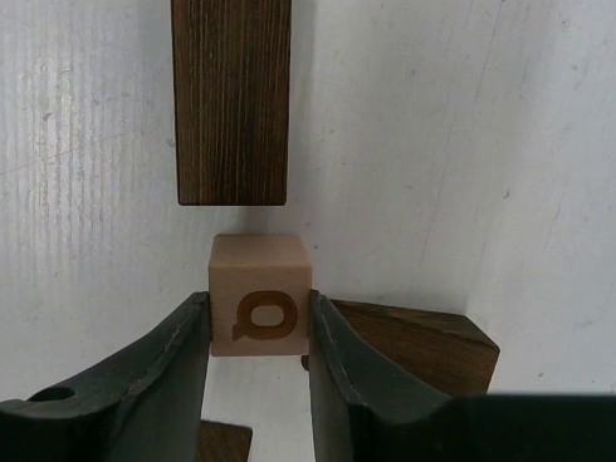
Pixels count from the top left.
What distance separates the dark plank at [231, 82] from the camera? A rough figure will do.
I'd estimate 0.13 m.
What distance separates point [288, 10] from the camera? A rough figure will do.
I'd estimate 0.12 m.
What distance separates the pale lettered cube at [258, 305] from the camera? A rough figure will do.
I'd estimate 0.14 m.
